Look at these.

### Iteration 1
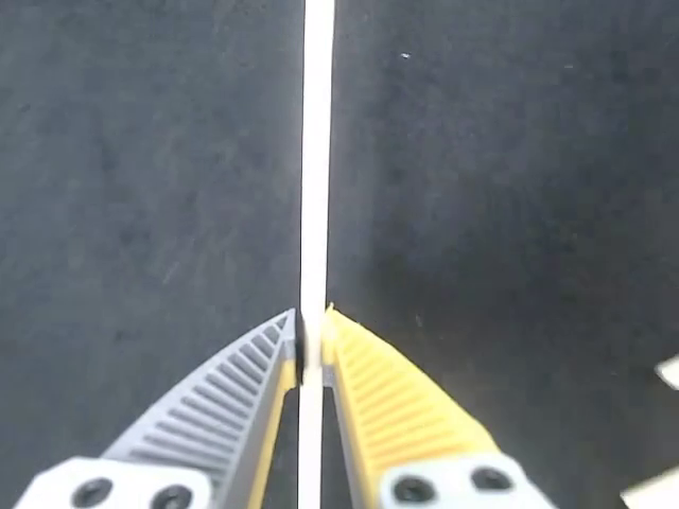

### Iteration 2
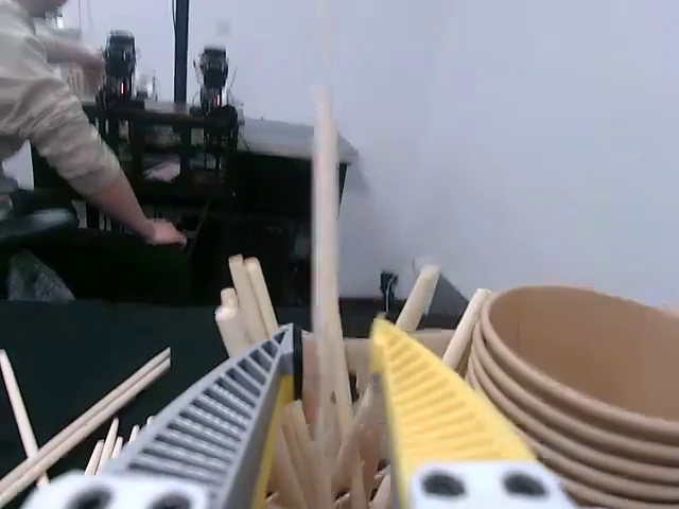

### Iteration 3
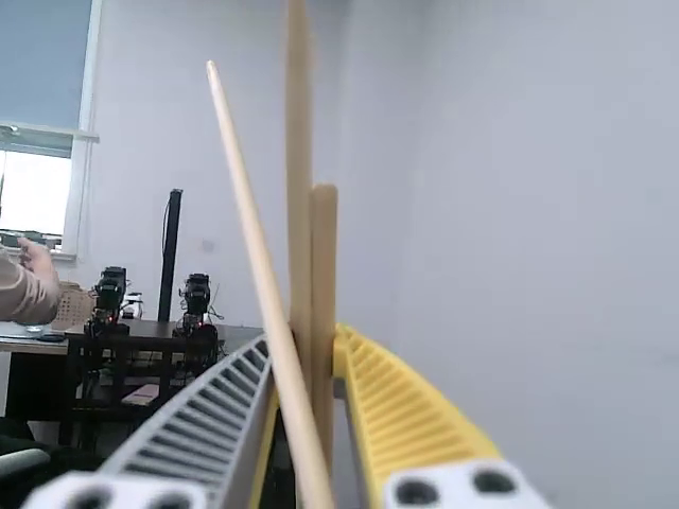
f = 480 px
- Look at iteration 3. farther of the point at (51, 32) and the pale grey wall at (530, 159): point at (51, 32)
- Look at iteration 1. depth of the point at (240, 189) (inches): 6.2
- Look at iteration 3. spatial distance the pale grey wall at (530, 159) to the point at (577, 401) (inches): 22.5
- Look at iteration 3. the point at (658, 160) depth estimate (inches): 35.0
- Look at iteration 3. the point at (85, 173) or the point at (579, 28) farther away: point at (85, 173)
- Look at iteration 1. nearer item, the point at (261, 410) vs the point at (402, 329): point at (261, 410)
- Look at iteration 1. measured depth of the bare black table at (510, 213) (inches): 6.2
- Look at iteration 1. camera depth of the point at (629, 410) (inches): 7.0
